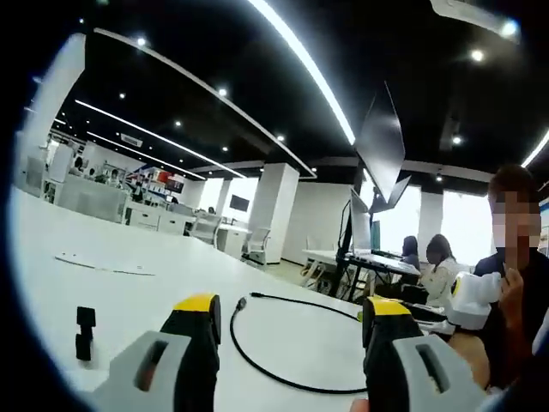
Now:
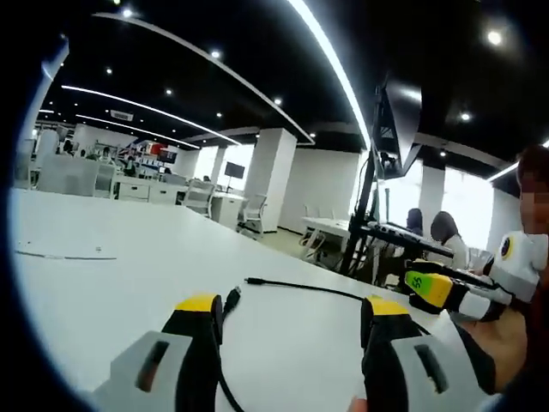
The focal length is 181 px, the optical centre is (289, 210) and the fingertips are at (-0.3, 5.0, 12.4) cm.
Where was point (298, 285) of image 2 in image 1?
[291, 299]
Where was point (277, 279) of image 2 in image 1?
[274, 294]
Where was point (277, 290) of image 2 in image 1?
[274, 303]
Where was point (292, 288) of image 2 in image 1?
[286, 302]
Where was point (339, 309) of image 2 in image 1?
[331, 323]
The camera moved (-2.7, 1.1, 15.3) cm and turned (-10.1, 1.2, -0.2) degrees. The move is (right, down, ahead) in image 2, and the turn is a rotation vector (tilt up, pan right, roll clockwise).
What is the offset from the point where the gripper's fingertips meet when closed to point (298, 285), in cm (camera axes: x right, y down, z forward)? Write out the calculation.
Match in image 1: (291, 299)
Lens distortion: too large to triangulate
Depth ~ 33.4 cm
Right of the camera ~ 1.7 cm
Down from the camera ~ 14.6 cm
From the fingertips = (right, down, depth) - fingertips = (1.7, 14.6, 33.4) - (-0.3, 5.0, 12.4) = (2.0, 9.6, 21.0) cm
Between the fingers? no
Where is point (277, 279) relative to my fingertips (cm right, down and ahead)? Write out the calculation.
Match in image 1: (274, 294)
Lens distortion: too large to triangulate
Depth ~ 35.6 cm
Right of the camera ~ -2.4 cm
Down from the camera ~ 14.2 cm
From the fingertips = (right, down, depth) - fingertips = (-2.4, 14.2, 35.6) - (-0.3, 5.0, 12.4) = (-2.1, 9.2, 23.2) cm
Between the fingers? no
